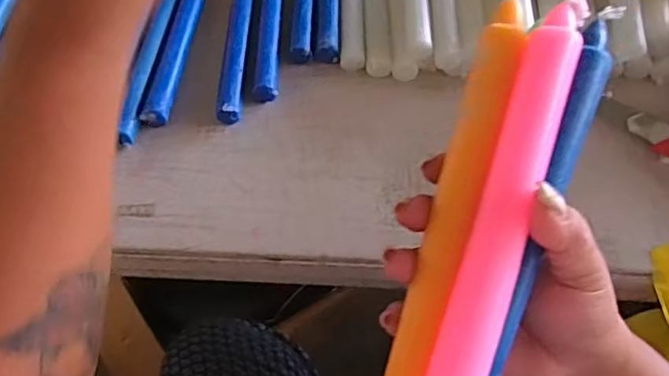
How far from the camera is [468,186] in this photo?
10.73 inches

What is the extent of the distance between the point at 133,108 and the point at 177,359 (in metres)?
0.272

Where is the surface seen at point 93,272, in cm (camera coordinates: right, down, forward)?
(-11.2, 3.9, 26.6)

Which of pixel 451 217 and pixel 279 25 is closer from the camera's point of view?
pixel 451 217

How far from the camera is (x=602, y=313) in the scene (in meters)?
0.284

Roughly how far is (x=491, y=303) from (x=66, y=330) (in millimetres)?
187

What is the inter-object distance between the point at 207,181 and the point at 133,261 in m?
0.088

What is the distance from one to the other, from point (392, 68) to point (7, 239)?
1.214 ft

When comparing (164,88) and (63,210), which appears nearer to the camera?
(63,210)

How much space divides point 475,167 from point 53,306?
198mm

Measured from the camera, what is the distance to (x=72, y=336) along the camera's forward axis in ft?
0.855

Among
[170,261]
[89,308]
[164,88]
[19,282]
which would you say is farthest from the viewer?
[164,88]

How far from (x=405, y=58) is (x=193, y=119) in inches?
7.65

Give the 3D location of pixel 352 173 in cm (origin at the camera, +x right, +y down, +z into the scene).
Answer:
(1.4, -1.1, 48.5)

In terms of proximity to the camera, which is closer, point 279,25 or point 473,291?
point 473,291

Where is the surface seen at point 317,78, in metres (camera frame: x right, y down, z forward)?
(-0.016, -0.098, 0.536)

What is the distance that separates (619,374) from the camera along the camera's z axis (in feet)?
0.961

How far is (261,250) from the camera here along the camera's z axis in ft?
1.480

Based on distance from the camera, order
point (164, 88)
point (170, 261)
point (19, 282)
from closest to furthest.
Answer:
point (19, 282) < point (170, 261) < point (164, 88)

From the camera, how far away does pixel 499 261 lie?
0.253 m

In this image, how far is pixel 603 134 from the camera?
0.504 metres

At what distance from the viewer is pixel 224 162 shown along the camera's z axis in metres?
0.496

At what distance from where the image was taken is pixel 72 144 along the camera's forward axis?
250 millimetres
